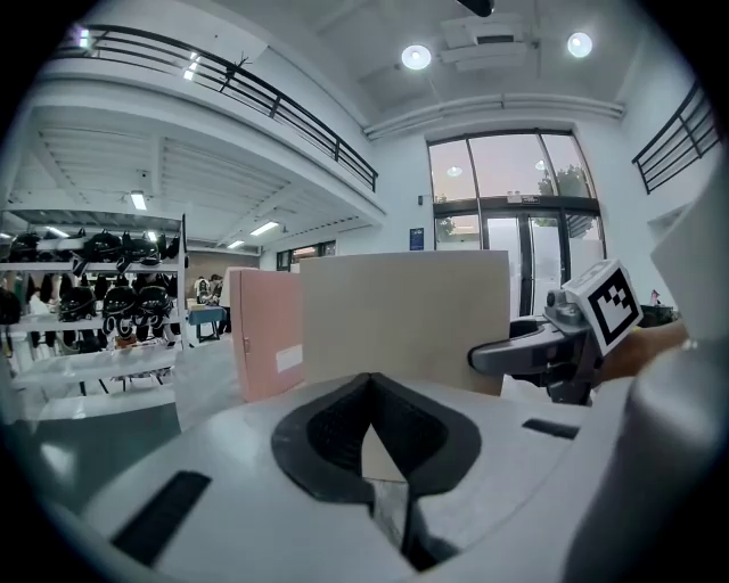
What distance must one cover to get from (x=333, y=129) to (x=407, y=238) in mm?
2720

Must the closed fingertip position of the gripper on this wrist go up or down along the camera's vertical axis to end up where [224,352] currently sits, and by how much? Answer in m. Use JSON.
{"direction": "down", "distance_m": 0.212}

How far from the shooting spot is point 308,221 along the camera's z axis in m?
4.258

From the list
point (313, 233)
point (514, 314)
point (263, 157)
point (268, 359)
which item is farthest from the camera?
point (313, 233)

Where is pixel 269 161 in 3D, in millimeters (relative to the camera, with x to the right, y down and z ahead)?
(-1079, -1439, 1530)

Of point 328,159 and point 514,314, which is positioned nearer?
point 328,159

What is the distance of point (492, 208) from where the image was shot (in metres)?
2.774

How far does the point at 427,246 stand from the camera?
3275 mm

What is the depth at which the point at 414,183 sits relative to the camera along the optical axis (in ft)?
11.140

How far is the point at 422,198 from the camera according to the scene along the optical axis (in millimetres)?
3232

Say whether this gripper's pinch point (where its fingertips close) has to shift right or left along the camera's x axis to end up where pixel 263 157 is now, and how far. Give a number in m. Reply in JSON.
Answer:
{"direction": "left", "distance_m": 1.113}

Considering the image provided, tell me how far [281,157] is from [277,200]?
1156 mm

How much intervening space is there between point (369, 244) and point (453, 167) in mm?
2615

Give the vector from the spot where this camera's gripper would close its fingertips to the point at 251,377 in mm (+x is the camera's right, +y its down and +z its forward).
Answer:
(-256, 141, 201)

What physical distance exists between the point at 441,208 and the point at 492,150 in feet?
6.194

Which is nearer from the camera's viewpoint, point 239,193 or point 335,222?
point 239,193

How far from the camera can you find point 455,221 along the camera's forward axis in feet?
10.472

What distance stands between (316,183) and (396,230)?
80.15 inches

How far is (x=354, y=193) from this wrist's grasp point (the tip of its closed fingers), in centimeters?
321.8

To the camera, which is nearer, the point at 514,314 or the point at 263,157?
the point at 263,157

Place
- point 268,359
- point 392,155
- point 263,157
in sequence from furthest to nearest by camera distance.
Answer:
point 392,155 → point 263,157 → point 268,359

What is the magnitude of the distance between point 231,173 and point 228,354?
2.781 m

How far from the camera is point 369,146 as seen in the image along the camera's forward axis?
147.33 inches

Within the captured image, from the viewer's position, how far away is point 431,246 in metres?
3.243

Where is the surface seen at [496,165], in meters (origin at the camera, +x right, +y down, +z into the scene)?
(2.753, -2.597, 2.644)

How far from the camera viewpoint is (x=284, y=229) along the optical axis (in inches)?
142.31

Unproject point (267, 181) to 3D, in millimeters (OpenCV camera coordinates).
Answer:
(-1577, -1724, 2291)
